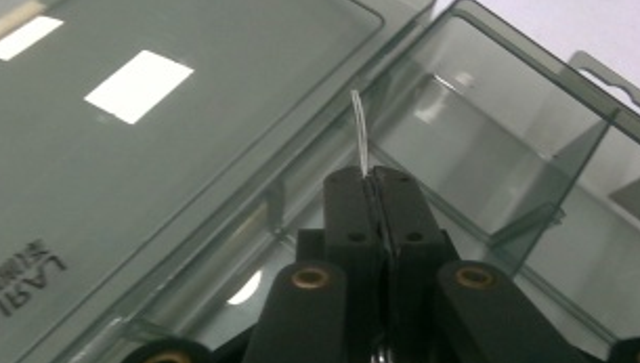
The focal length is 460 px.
Q: Looking at this photo, is point (515, 133) or point (576, 166) farther from where the picture was taken? Tell me briefly.
A: point (515, 133)
Q: The lid located at (89, 154) vs point (194, 3): is the first one farther from the camera? (Y/N)
A: N.
Q: Need depth of point (196, 17) from the camera. A rough figure will do. Tell me briefly.
A: Looks like 190 millimetres.
